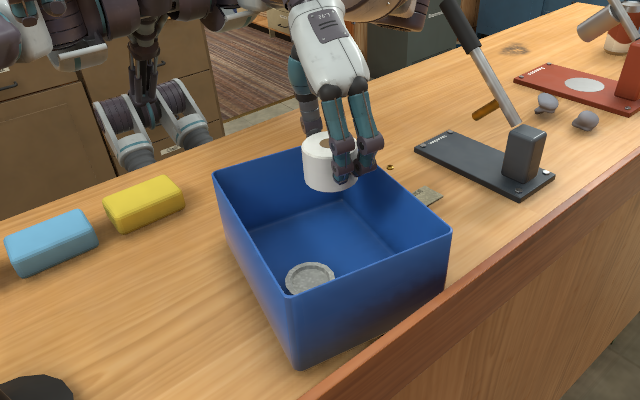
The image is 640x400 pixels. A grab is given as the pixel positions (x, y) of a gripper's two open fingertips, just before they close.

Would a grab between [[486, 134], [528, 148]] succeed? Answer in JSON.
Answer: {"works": false, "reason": "finger_hits_object"}

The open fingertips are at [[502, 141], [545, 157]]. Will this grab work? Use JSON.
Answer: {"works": true}

